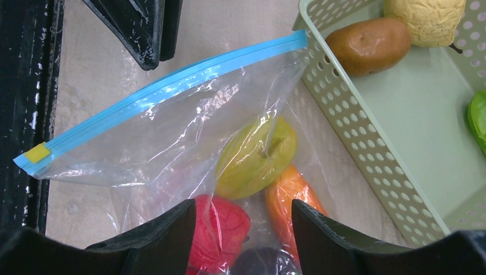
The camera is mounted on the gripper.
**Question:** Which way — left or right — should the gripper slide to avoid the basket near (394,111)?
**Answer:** left

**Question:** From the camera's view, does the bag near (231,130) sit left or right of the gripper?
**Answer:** left

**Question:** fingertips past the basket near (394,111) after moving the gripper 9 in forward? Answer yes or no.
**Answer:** yes

